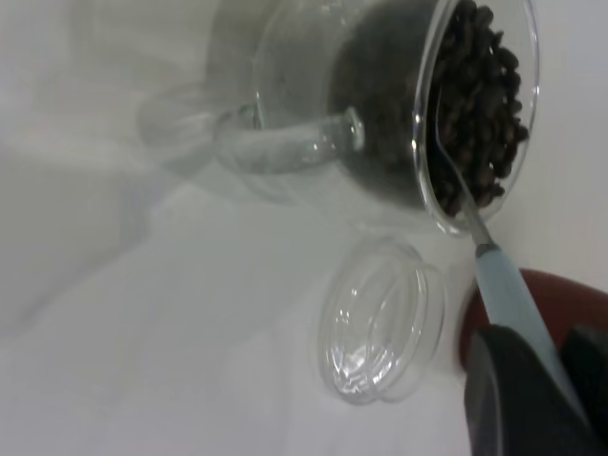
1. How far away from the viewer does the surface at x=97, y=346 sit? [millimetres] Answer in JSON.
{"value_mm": 192}
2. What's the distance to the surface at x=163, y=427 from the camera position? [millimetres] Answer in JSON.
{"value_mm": 219}
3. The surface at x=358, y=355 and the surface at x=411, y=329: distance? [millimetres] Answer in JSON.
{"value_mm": 51}
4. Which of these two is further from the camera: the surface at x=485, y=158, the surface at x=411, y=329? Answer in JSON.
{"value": "surface at x=411, y=329"}
